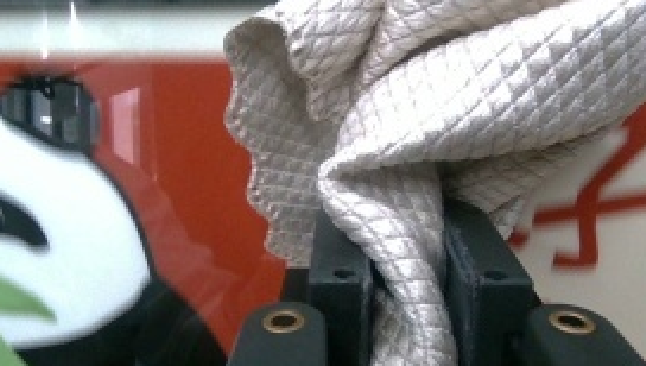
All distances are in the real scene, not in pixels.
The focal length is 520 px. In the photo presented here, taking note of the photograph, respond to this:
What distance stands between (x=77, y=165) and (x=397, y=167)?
7.3 cm

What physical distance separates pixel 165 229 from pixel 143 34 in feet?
0.139

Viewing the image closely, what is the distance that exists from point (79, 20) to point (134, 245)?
0.162ft

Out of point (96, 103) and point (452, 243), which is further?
point (96, 103)

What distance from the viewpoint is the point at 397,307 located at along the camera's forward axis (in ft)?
0.261

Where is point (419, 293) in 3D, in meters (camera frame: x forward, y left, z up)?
(0.078, -0.015, -0.017)

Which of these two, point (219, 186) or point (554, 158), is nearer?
point (554, 158)

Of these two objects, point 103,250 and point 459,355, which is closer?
point 459,355

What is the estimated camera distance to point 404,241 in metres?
0.081

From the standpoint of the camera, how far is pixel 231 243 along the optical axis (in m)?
0.120

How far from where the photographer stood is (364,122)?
8.3 cm

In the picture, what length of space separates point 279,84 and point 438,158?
2.8cm

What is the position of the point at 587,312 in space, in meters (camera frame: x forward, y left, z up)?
(0.070, -0.037, -0.018)

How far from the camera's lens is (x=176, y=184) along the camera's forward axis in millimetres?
117

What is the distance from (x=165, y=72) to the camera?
11.3cm

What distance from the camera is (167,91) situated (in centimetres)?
11.3

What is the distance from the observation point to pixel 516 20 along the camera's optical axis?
76 mm

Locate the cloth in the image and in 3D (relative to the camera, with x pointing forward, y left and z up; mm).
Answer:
(461, 89), at (76, -20, 14)
